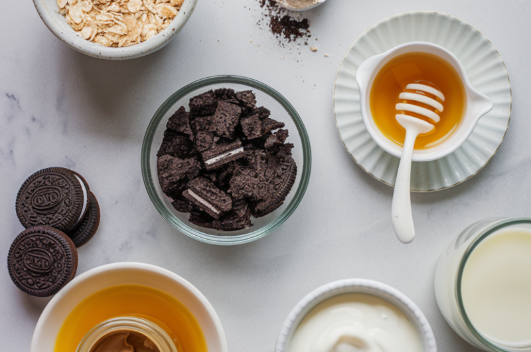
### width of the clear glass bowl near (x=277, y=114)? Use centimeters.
11.3 centimeters

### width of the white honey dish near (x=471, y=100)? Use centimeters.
8.3 centimeters

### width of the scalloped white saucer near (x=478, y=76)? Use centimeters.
12.0 centimeters

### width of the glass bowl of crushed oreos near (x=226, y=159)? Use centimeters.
11.1 centimeters

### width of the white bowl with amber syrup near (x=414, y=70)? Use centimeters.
7.8 centimeters

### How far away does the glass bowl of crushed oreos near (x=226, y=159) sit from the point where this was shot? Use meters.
0.352 meters

